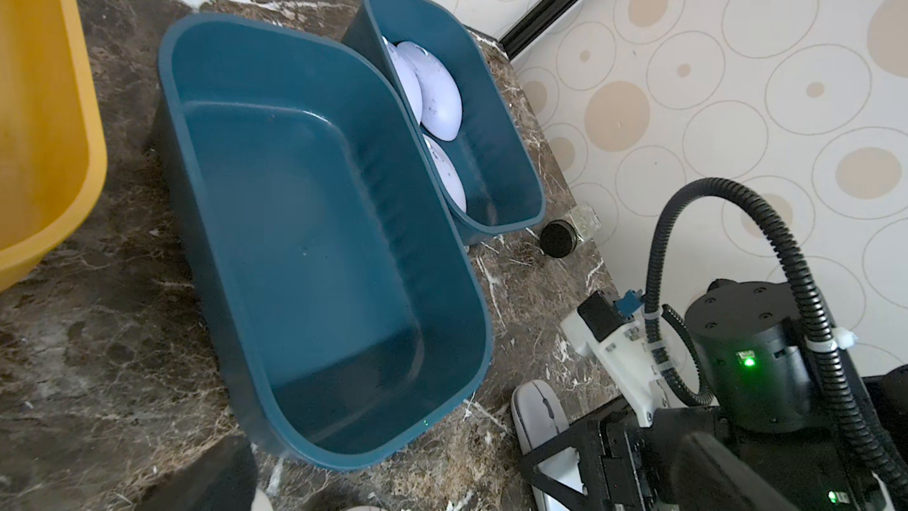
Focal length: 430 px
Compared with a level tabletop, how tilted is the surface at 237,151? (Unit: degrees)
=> 0°
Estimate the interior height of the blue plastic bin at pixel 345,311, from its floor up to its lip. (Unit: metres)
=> 0.06 metres
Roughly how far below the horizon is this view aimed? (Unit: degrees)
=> 39°
